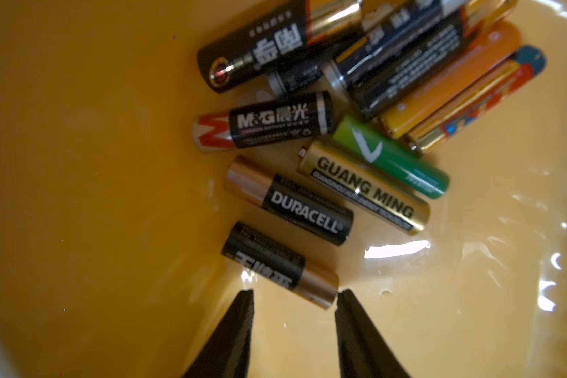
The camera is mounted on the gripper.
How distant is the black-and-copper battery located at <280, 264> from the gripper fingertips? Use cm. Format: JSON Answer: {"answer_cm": 1.8}
